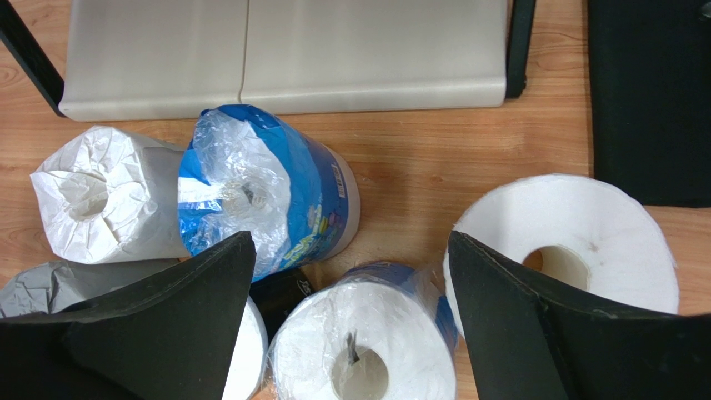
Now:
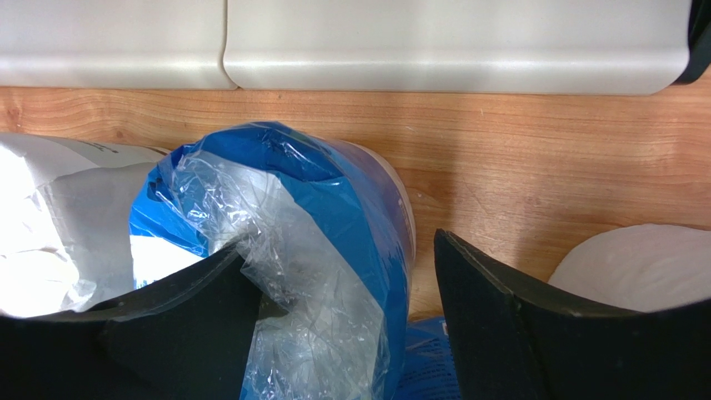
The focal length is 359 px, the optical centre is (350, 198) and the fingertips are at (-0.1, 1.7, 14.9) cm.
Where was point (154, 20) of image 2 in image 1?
[202, 75]
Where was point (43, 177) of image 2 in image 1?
[138, 146]
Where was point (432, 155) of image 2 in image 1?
[371, 152]
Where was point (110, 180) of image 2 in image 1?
[170, 156]
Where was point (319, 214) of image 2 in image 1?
[266, 140]
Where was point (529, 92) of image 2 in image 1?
[425, 107]
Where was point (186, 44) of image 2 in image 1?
[219, 87]
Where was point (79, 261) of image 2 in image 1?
[151, 189]
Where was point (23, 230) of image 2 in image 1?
[126, 172]
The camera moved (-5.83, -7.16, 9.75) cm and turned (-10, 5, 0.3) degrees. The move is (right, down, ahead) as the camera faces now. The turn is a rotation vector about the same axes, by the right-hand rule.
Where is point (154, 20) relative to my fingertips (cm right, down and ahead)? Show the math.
Same point in image 1: (202, 75)
Lens distortion: small
Without the rotation = (202, 75) rotated by (10, -5, -0.3) degrees = (149, -7)
Disparity in y = -7 − 20 = -27 px
Pixels from centre = -7 − 198 = -205 px
Depth = (focal length × move down − pixels from centre × move ahead) ÷ disparity = (359 × (-7.16) − (-205) × 9.75) ÷ (-27) = (-2570.44 − (-1998.75)) ÷ (-27) = -571.69 ÷ (-27) = 21.2 cm
Right of the camera ≈ -11.8 cm
Down from the camera ≈ -10.7 cm
From the fingertips = (right, down, depth) − fingertips = (-11.8, -10.7, 21.2) − (-0.1, 1.7, 14.9) = (-11.7, -12.4, 6.3) cm
Would the fingertips close on that exact spot? no
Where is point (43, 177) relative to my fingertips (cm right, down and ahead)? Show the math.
Same point in image 1: (138, 146)
Lens distortion: small
Without the rotation = (138, 146) rotated by (10, -5, -0.3) degrees = (82, 76)
Disparity in y = 76 − 177 = -101 px
Pixels from centre = 76 − 198 = -122 px
Depth = (focal length × move down − pixels from centre × move ahead) ÷ disparity = (359 × (-7.16) − (-122) × 9.75) ÷ (-101) = (-2570.44 − (-1189.5)) ÷ (-101) = -1380.94 ÷ (-101) = 13.7 cm
Right of the camera ≈ -11.9 cm
Down from the camera ≈ -0.8 cm
From the fingertips = (right, down, depth) − fingertips = (-11.9, -0.8, 13.7) − (-0.1, 1.7, 14.9) = (-11.8, -2.5, -1.2) cm
Would the fingertips close on that exact spot? no
